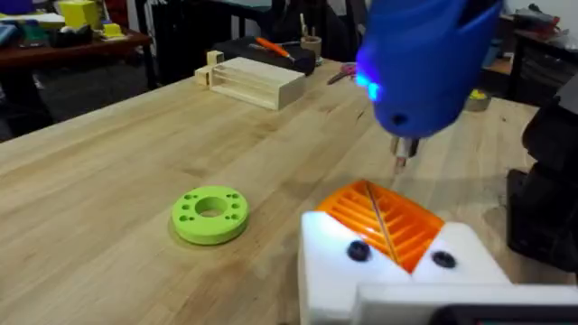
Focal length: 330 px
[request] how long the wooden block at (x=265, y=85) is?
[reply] I'd guess 21.0 cm.
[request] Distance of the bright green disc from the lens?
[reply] Approximately 40.9 cm.
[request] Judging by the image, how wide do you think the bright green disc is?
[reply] 8.5 cm, roughly.
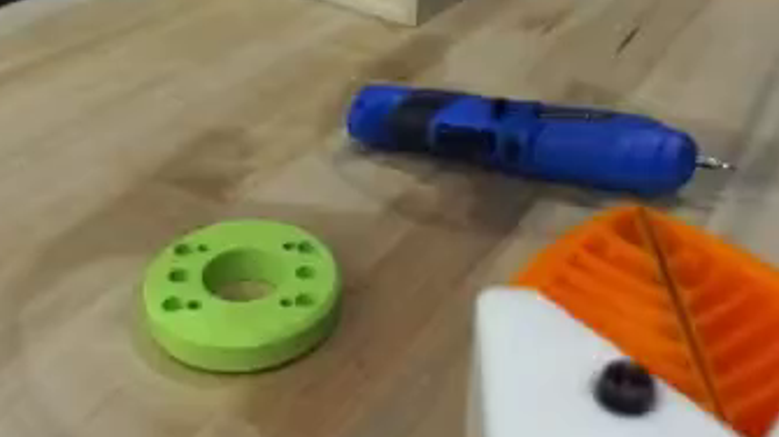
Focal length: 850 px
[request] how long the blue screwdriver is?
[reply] I'd guess 24.1 cm.
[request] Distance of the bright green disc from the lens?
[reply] Approximately 40.9 cm.
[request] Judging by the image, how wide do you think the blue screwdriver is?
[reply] 4.2 cm, roughly.
